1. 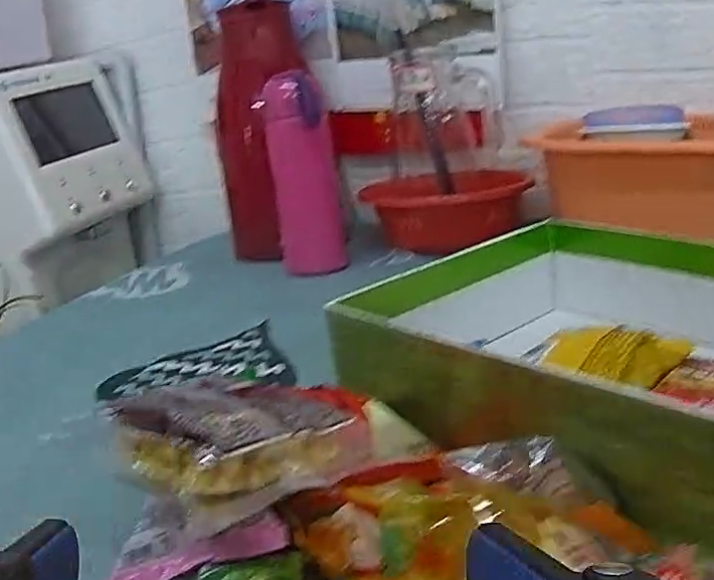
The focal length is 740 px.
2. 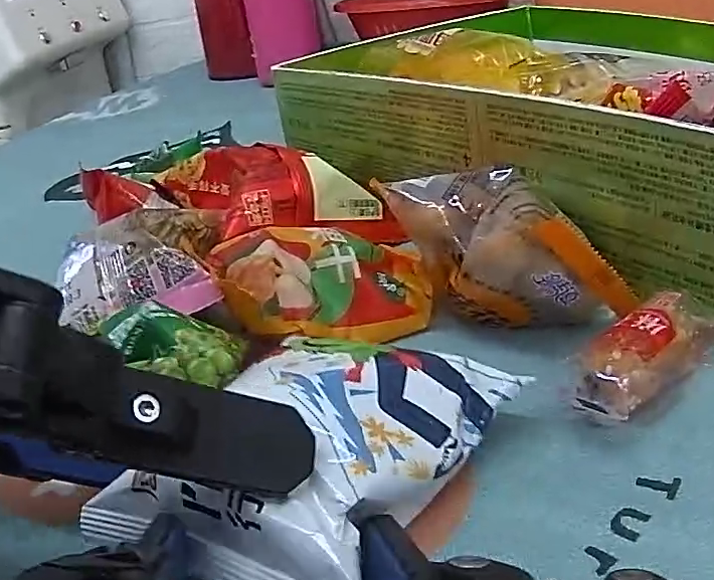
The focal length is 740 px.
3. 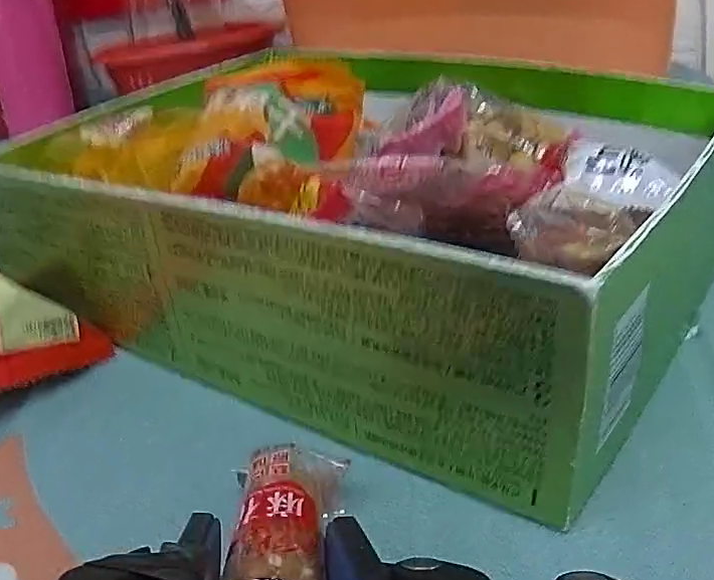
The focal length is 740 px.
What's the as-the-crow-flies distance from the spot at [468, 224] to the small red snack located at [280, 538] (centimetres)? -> Roughly 10.8 centimeters.
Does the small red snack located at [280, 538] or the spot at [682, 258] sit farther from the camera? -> The spot at [682, 258].
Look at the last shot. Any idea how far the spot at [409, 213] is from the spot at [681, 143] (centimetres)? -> Roughly 17.9 centimeters.
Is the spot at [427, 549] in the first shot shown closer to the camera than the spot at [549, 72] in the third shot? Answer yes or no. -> Yes.
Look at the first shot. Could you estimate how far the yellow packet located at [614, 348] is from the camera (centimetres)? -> Roughly 35.9 centimeters.
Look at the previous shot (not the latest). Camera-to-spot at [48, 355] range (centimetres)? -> Roughly 9.7 centimeters.
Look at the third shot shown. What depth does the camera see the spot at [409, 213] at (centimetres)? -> Roughly 19.9 centimeters.
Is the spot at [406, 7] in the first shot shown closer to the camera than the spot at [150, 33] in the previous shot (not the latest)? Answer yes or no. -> Yes.
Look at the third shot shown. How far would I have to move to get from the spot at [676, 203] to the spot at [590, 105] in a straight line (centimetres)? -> Roughly 16.2 centimeters.
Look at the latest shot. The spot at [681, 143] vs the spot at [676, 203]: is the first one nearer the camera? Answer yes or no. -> No.
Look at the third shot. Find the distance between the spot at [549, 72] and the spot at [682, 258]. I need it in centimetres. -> Roughly 16.1 centimeters.
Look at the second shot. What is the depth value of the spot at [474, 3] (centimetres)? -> Roughly 63.6 centimeters.
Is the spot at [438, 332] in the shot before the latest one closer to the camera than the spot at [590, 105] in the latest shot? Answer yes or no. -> Yes.
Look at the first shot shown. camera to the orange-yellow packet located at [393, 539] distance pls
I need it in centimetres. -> Roughly 26.5 centimeters.
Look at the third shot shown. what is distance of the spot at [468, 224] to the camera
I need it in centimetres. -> Roughly 20.2 centimeters.
